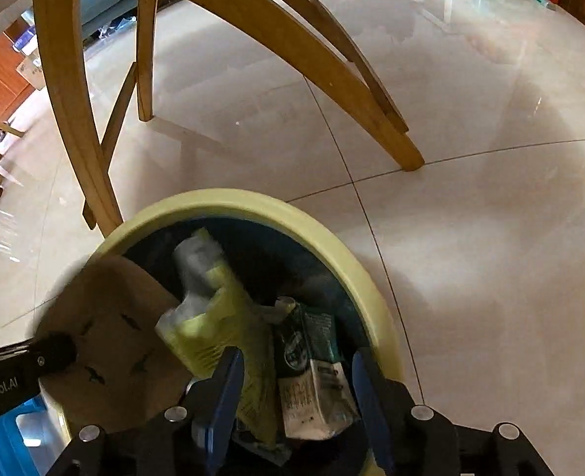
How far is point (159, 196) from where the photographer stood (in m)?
0.519

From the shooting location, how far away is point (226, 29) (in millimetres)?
780

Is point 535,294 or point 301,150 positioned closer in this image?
point 535,294

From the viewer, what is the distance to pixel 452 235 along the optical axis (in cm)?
36.8

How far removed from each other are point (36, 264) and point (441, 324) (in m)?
0.895

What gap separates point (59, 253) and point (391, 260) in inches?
27.83

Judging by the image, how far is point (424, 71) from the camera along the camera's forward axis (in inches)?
19.99

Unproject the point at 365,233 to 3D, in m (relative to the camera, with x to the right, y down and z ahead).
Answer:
(0.097, -0.008, 0.397)

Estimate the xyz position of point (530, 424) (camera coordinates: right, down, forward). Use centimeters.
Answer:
(31.8, 23.0, 24.6)

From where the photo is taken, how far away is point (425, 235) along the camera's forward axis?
1.237 ft

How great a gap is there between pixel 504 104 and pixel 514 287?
368 mm

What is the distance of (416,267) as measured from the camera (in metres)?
0.363

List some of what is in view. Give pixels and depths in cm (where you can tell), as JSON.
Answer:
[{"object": "round bin", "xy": [375, 319]}, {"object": "glossy tiled floor", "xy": [505, 221], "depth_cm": 35.6}, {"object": "yellow-green snack wrapper", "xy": [230, 329]}]

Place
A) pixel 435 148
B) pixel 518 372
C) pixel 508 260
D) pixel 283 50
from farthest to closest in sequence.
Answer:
1. pixel 435 148
2. pixel 508 260
3. pixel 518 372
4. pixel 283 50

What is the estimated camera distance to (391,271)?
1.212ft

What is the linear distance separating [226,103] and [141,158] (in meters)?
0.213

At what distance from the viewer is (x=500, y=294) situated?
32.3cm

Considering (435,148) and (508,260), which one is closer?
(508,260)
